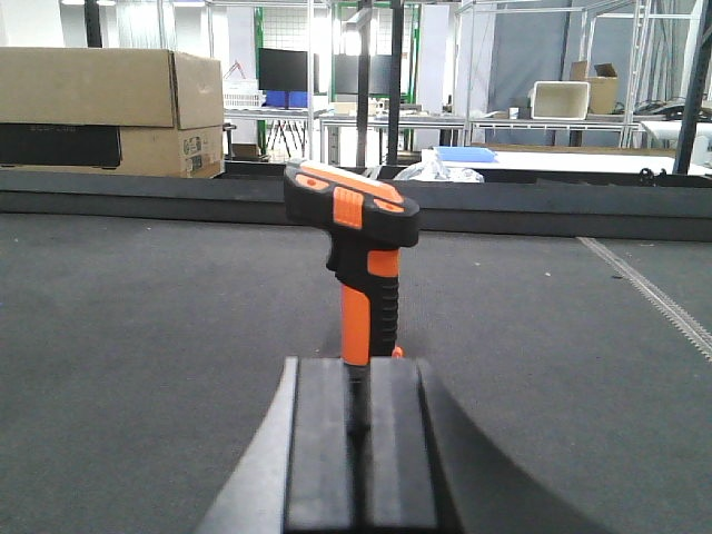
Q: Which lies at the greater depth: the surface at [268, 359] or the surface at [353, 468]? Answer in JSON.
A: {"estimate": "surface at [268, 359]"}
Q: Estimate the true distance between the surface at [268, 359] and the surface at [342, 454]. Report lengths in cm. Answer in JSON.
A: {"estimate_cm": 43.9}
Q: Which is at less depth: the surface at [636, 218] or the surface at [472, 497]? Answer in JSON.
A: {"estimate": "surface at [472, 497]"}
